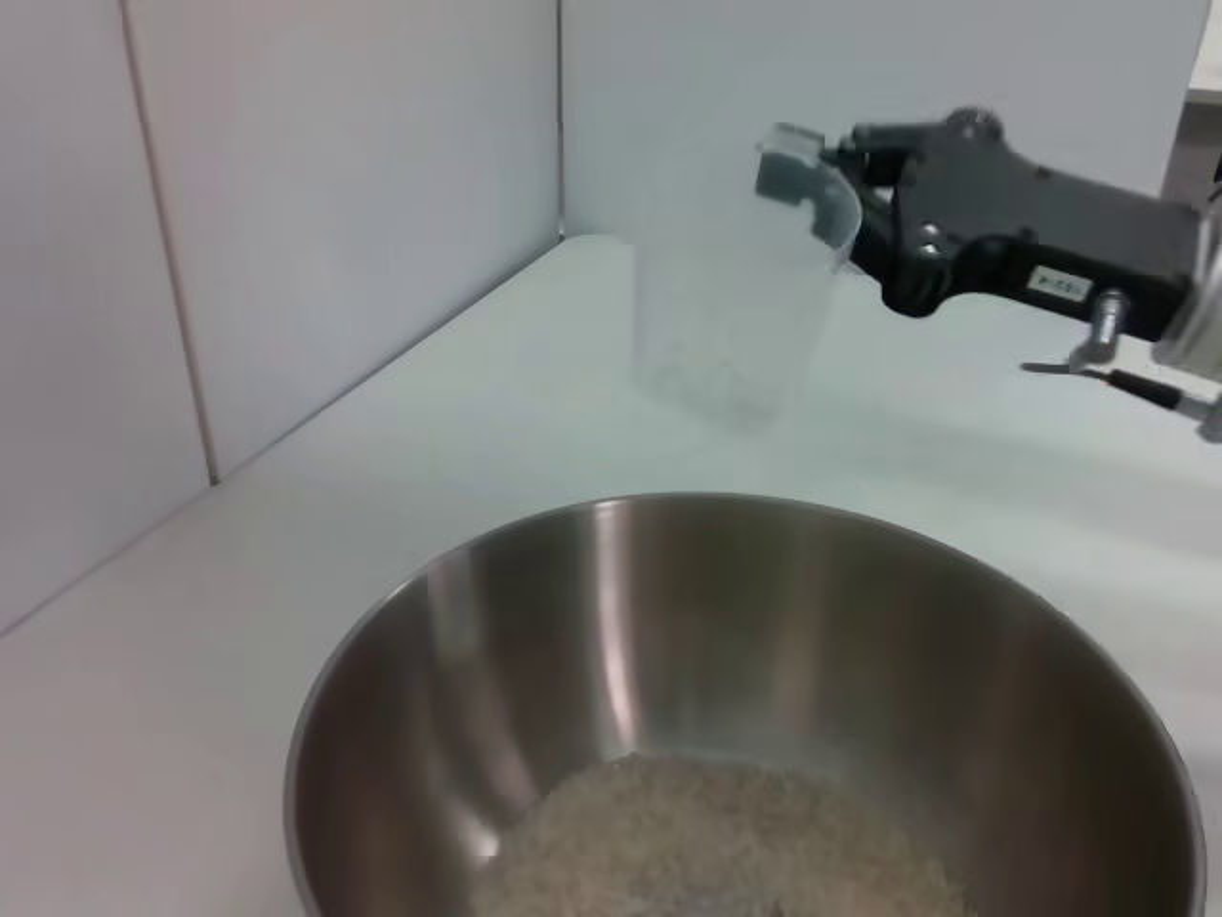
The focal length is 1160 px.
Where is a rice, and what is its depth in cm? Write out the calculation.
Position in the image: (726, 841)
Endpoints: (508, 837), (907, 837)
Size in pixels = 907 − 508 = 399 px
Real size ≈ 12.5 cm
Depth = focal length × real size ÷ size in pixels = 1160 × 12.5 ÷ 399 = 36.3 cm
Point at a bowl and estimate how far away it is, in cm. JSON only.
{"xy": [631, 633], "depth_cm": 40.1}
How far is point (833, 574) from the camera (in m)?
0.391
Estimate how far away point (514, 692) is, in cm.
38.1
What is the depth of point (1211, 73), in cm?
143.0
